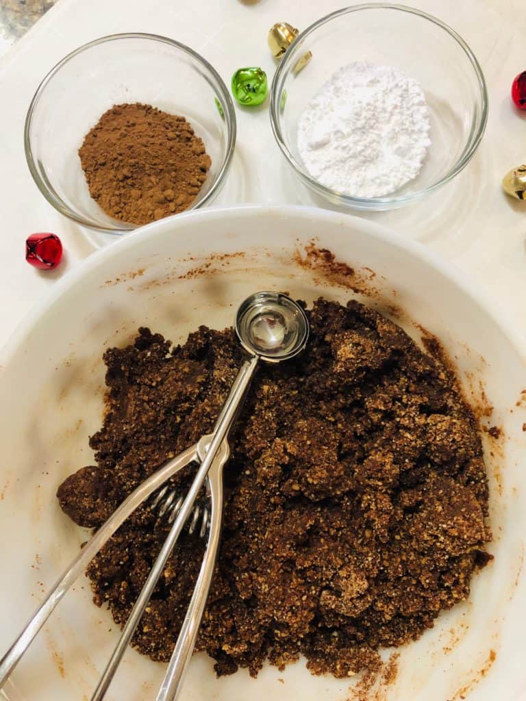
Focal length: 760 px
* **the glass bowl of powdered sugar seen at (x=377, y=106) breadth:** 10.6 centimeters
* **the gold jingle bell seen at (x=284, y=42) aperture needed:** 1.7 centimeters
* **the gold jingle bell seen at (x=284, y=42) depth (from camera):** 37.6 centimeters
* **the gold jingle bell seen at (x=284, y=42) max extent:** 2.6 centimeters
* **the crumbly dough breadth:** 18.4 centimeters
